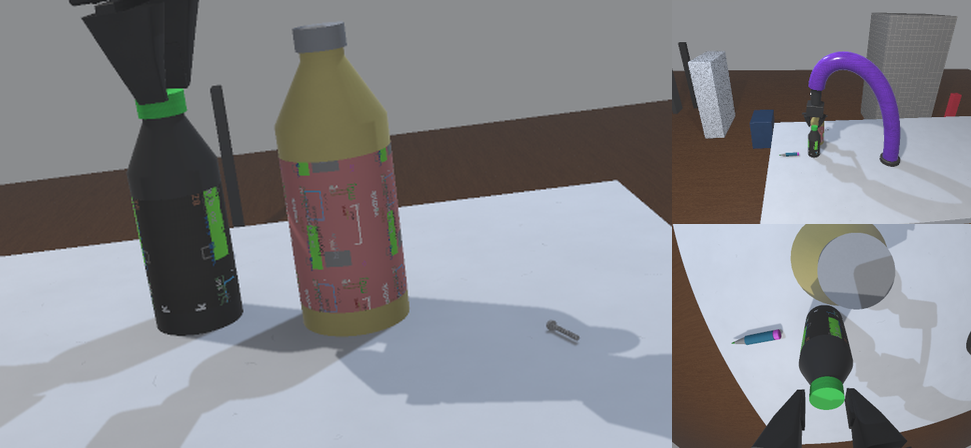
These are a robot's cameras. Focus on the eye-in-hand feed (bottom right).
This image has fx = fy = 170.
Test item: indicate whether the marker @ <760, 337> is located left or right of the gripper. left
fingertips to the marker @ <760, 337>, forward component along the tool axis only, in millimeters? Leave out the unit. 135
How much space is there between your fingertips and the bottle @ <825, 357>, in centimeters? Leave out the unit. 3.4
